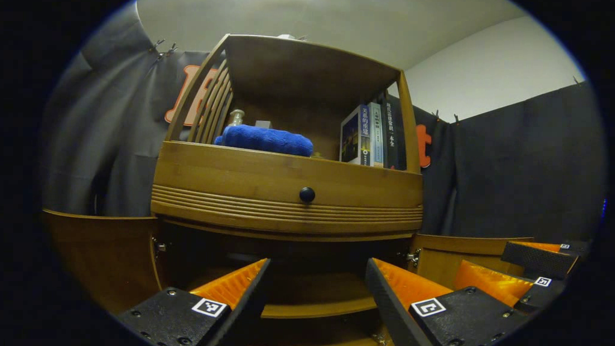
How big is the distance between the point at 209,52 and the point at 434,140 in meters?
1.36

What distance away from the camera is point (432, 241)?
0.970 feet

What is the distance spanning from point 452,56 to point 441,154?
109.5 cm

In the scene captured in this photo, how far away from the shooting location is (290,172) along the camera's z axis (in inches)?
12.37

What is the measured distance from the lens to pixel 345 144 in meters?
0.64

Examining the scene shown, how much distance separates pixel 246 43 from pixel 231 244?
0.73 meters

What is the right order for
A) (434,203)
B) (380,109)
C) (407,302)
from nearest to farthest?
(407,302) → (380,109) → (434,203)

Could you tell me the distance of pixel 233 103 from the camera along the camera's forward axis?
0.71 meters

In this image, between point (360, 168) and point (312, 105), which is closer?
point (360, 168)

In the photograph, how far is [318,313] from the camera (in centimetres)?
30.6

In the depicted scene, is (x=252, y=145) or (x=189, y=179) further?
(x=252, y=145)

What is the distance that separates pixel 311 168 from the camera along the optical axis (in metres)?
0.32

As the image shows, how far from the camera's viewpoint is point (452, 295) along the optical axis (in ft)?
0.18

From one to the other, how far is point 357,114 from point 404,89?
0.17 m

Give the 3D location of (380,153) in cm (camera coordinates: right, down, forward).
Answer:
(19.4, -6.0, 48.3)

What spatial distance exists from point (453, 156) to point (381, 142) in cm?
84.8

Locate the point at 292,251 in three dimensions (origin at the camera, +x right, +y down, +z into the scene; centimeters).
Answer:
(-5.6, 30.6, 61.3)

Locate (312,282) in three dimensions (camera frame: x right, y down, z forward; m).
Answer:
(0.010, 0.381, 0.502)

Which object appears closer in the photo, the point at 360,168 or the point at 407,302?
the point at 407,302

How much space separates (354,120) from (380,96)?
173mm

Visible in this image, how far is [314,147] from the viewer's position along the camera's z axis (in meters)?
0.72

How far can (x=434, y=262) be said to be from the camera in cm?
27.7

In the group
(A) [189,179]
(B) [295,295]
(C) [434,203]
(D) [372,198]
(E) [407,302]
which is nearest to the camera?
(E) [407,302]
